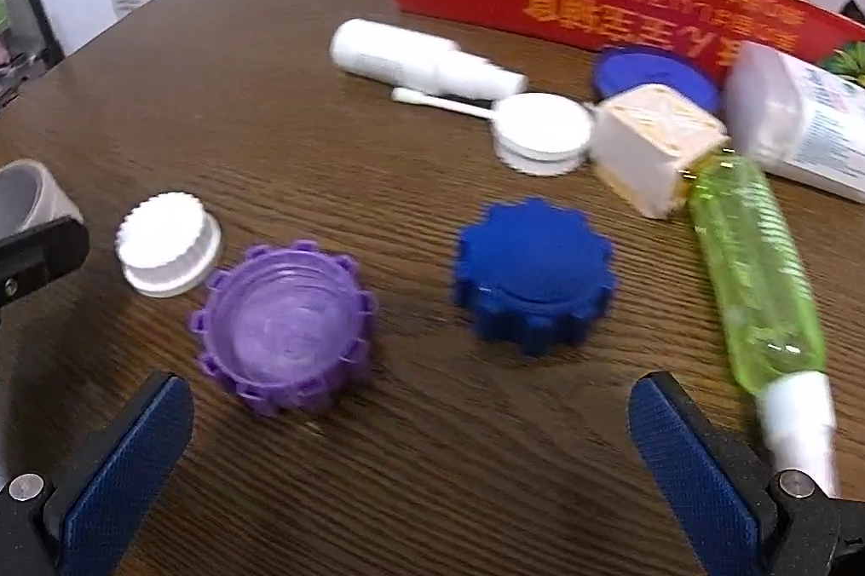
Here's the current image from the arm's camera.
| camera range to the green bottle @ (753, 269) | 14.0 centimeters |
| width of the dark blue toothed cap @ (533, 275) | 5.1 centimeters |
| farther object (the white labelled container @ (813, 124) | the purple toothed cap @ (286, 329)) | The white labelled container |
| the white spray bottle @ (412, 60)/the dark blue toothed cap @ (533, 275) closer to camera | The dark blue toothed cap |
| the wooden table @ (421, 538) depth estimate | 11.9 centimeters |
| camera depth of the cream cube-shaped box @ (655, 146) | 17.1 centimeters |
